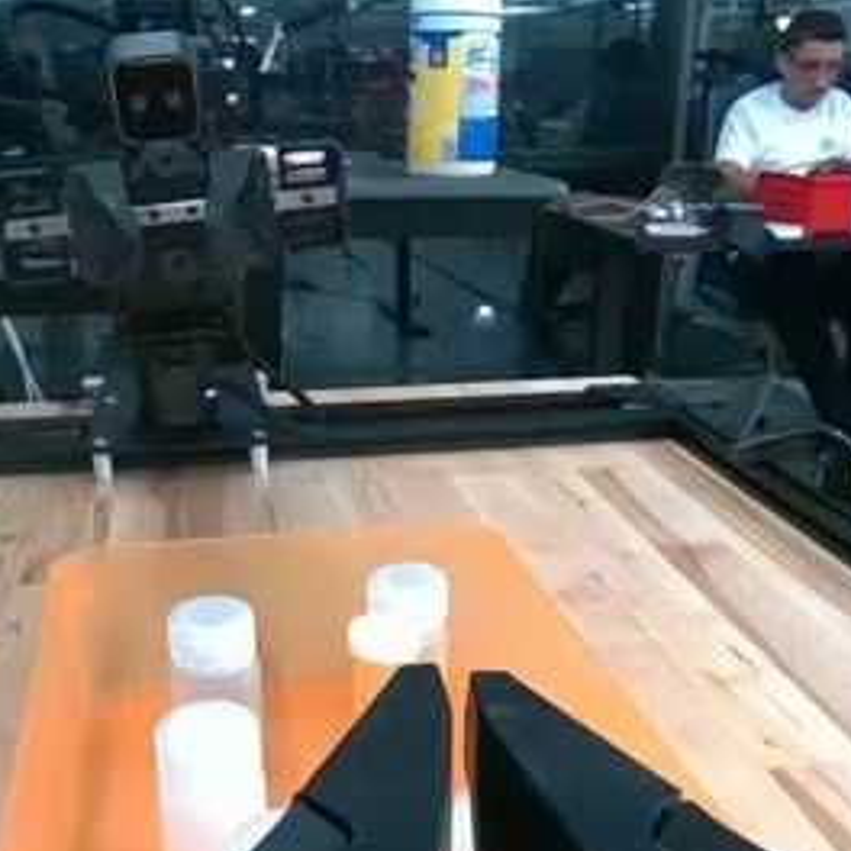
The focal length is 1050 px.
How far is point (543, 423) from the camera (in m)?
0.785
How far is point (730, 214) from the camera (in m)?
2.399
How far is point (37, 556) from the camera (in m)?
0.590
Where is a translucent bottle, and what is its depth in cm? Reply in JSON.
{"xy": [211, 623], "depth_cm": 38.7}
